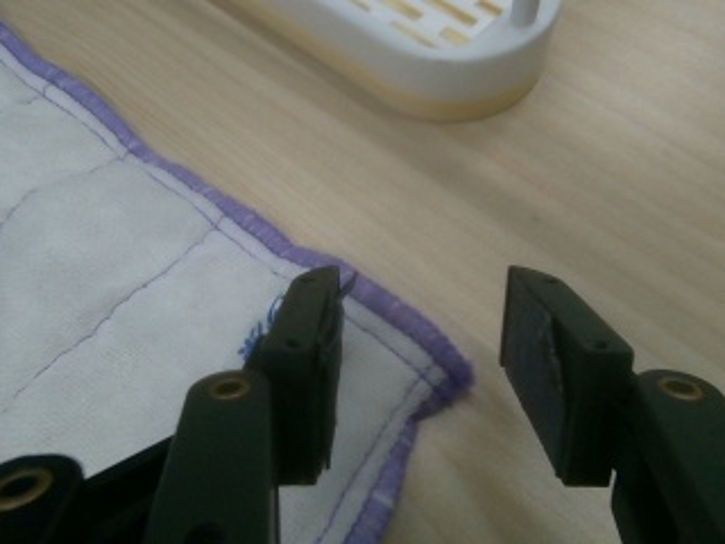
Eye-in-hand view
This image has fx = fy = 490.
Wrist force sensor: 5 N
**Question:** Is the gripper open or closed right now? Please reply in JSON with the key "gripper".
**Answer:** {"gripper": "open"}

**Question:** Is the cloth @ column 69, row 261 nearer than 40 cm to the camera or not?
**Answer:** Yes.

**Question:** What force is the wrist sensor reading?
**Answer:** 5 N

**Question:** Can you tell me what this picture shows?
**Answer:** A dark two-fingered gripper is positioned around the corner of a white stitched cloth with a purple border, with part of a white slotted rack or tray behind it.

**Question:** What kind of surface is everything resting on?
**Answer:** It is a light surface with a wood-grain look.

